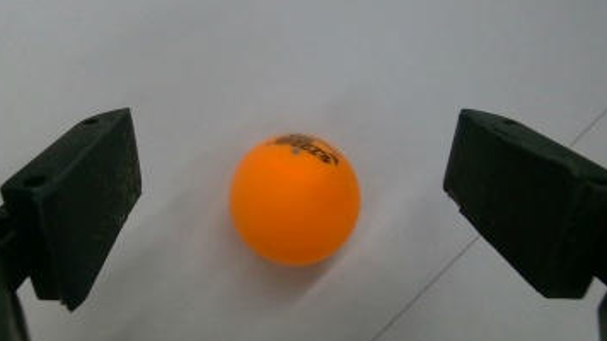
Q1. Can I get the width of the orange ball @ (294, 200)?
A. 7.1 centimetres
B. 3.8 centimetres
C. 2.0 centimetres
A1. B

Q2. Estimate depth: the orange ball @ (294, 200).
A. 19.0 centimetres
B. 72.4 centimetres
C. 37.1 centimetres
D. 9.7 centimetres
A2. D

